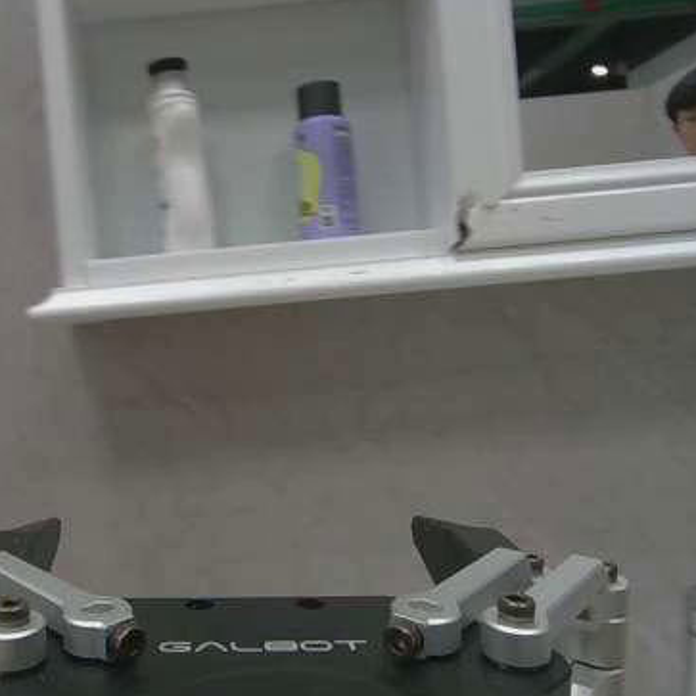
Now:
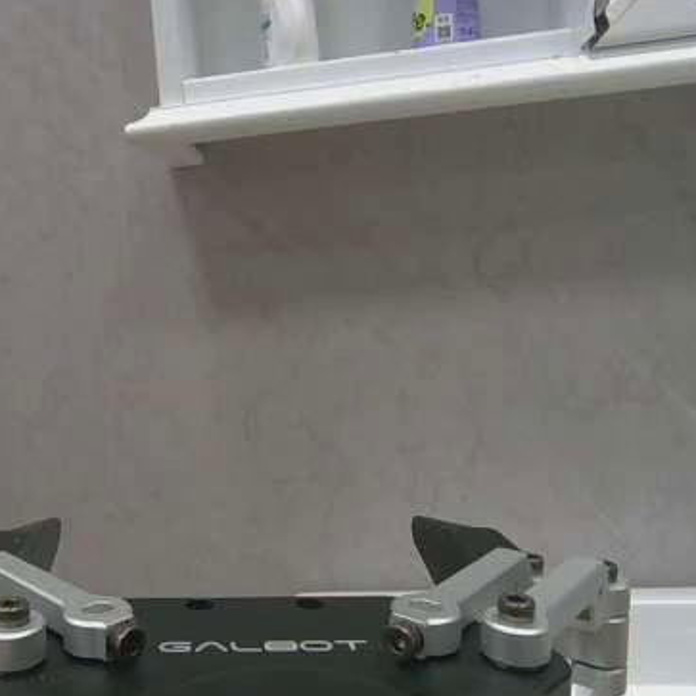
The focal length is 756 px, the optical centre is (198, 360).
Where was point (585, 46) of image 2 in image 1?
[451, 249]
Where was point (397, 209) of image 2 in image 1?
[287, 368]
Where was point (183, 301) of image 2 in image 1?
[83, 453]
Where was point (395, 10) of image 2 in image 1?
[280, 189]
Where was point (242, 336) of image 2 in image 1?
[142, 487]
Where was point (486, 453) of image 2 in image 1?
[373, 594]
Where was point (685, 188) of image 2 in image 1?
[537, 353]
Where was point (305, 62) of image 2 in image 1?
[202, 248]
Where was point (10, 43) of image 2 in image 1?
out of view
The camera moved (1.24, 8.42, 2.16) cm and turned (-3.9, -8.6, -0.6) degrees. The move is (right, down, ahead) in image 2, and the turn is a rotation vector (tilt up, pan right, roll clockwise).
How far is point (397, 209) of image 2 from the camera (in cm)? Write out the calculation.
Match in image 1: (287, 368)
Lens distortion: small
Without the rotation = (287, 368) rotated by (3.9, 8.6, 0.6) degrees = (405, 317)
Parallax in y = 317 − 209 = 108 px
Pixels from centre = 317 − 360 = -43 px
Depth = (focal length × move down − pixels from centre × move ahead) ÷ parallax = (756 × 8.42 − (-43) × 2.16) ÷ 108 = (6365.52 − (-92.88)) ÷ 108 = 6458.4 ÷ 108 = 59.8 cm
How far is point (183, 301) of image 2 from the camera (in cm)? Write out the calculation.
Match in image 1: (83, 453)
Lens distortion: small
Without the rotation = (83, 453) rotated by (3.9, 8.6, 0.6) degrees = (197, 400)
Parallax in y = 400 − 301 = 99 px
Pixels from centre = 400 − 360 = 40 px
Depth = (focal length × move down − pixels from centre × move ahead) ÷ parallax = (756 × 8.42 − 40 × 2.16) ÷ 99 = (6365.52 − 86.4) ÷ 99 = 6279.12 ÷ 99 = 63.4 cm
